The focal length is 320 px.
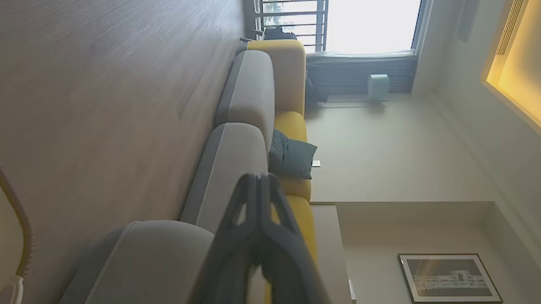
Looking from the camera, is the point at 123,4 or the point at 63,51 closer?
the point at 63,51

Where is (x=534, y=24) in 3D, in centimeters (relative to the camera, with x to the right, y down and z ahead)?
(210.2, -101.5, 248.6)

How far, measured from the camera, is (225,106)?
6.692 ft

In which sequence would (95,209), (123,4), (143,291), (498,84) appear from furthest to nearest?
(498,84)
(123,4)
(95,209)
(143,291)

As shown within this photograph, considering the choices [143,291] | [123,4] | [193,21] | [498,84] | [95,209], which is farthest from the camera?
[498,84]

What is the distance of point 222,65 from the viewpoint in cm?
237.1

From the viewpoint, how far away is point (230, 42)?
2712 millimetres

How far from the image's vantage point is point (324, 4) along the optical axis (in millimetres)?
3573

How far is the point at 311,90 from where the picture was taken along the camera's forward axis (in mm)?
3692

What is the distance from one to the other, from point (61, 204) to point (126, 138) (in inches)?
13.04

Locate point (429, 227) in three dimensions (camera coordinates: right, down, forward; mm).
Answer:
(1290, 615, 2629)

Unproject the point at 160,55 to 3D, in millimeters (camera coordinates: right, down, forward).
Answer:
(-430, -379, 1249)

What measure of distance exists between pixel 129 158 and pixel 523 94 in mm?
3043

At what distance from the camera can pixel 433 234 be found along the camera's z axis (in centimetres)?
257.7

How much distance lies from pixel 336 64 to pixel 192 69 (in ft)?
8.174

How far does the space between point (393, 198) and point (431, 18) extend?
2079mm

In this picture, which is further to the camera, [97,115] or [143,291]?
[97,115]

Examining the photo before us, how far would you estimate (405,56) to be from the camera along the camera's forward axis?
3670mm

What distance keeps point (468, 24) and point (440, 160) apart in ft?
4.637

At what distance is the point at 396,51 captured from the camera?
12.286ft

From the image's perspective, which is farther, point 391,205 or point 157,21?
point 391,205

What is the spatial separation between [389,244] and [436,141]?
1200 mm

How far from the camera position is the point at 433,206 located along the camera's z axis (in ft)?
8.359
